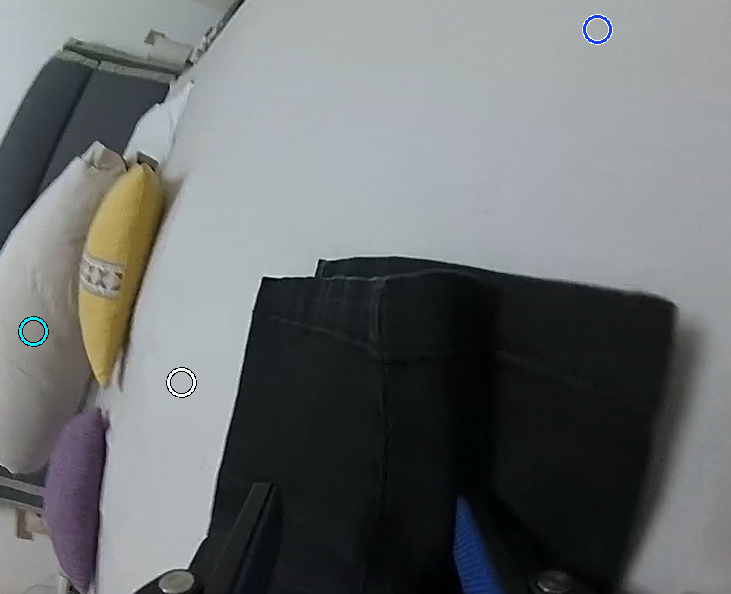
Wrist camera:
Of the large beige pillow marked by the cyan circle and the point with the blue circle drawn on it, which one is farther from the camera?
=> The large beige pillow marked by the cyan circle.
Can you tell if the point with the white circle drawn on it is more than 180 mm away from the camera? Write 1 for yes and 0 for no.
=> 1
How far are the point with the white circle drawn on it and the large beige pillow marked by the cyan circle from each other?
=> ~943 mm.
